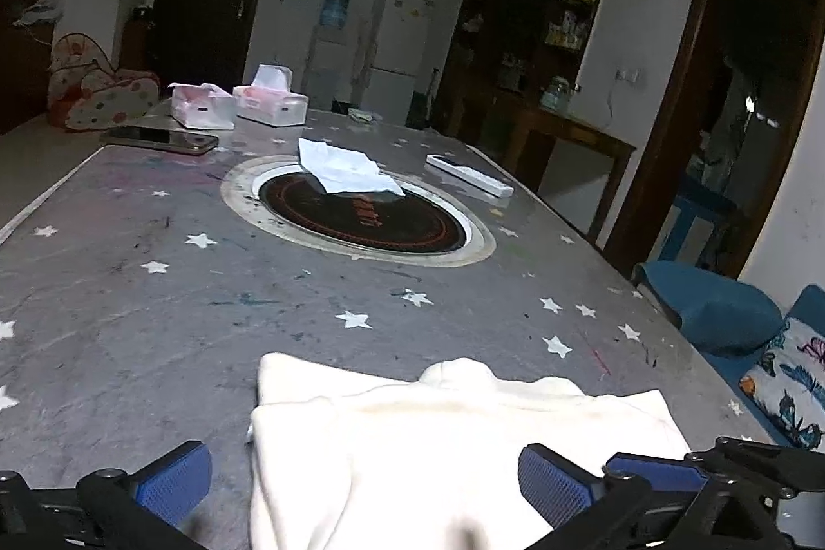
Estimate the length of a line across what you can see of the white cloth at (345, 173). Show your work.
True size ≈ 13.8 cm
Opposite edges: (299, 161), (400, 188)
Size in the image = √((400 − 299)² + (188 − 161)²) = 105 px
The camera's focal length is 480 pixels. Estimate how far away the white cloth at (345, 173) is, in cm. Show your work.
Distance = focal length × true size ÷ size in the image = 480 × 13.8 ÷ 105 = 63.1 cm
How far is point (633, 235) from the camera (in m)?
2.294
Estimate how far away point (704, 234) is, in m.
2.689
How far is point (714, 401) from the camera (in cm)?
35.5
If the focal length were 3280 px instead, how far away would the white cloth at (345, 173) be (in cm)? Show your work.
Distance = focal length × true size ÷ size in the image = 3280 × 13.8 ÷ 105 = 431.1 cm
